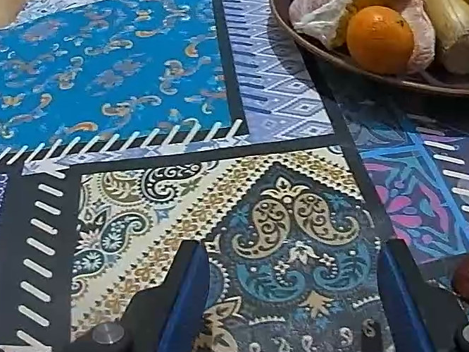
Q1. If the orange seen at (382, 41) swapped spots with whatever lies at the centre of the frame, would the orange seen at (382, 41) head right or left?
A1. left

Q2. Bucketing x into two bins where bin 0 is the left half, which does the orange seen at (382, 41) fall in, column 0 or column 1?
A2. column 1

